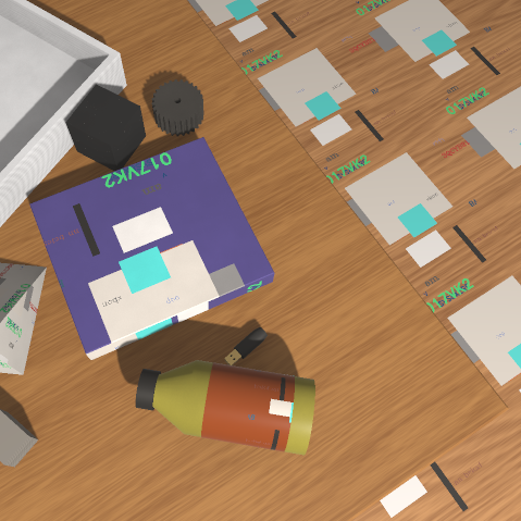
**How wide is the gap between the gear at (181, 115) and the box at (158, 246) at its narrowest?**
0.022 m

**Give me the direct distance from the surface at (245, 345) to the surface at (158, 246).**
0.111 m

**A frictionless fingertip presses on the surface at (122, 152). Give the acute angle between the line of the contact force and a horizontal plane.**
0 degrees

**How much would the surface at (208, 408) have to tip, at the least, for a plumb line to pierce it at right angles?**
21 degrees

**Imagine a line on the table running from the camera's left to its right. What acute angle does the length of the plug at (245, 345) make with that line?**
43 degrees

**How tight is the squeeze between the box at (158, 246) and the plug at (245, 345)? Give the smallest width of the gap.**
0.033 m

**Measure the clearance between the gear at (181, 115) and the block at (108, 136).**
0.015 m

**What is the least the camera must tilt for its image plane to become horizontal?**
22 degrees

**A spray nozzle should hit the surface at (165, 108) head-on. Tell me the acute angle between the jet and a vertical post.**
1 degree

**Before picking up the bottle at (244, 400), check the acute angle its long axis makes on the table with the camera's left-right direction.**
8 degrees

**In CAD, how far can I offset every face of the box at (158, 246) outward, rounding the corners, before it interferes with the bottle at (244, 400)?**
0.032 m

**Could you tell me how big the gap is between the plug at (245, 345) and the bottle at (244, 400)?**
0.010 m

